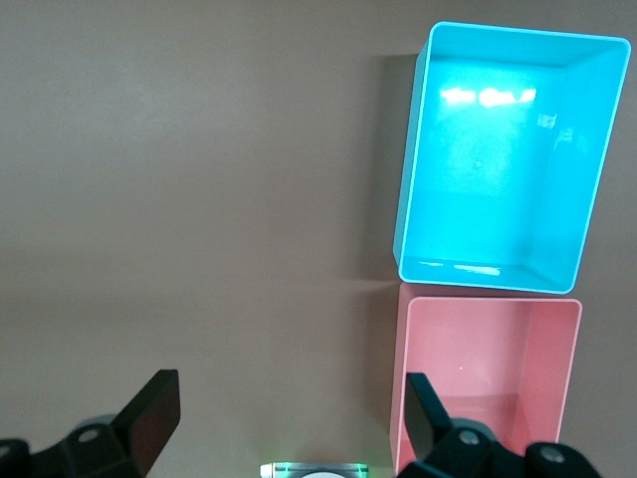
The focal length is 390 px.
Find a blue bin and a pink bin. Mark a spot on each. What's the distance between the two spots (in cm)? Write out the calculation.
Blue bin: pixel (514, 107), depth ≈ 54.2 cm
Pink bin: pixel (494, 356), depth ≈ 63.1 cm
Difference across the image ≈ 38.0 cm
Depth difference = 63.1 − 54.2 = 8.9 cm
Distance = √(difference across the image² + depth difference²) = √(38.0² + 8.9²) = 39.0 cm
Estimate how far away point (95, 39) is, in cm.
51.8
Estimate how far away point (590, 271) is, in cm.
58.7
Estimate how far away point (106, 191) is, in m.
0.564
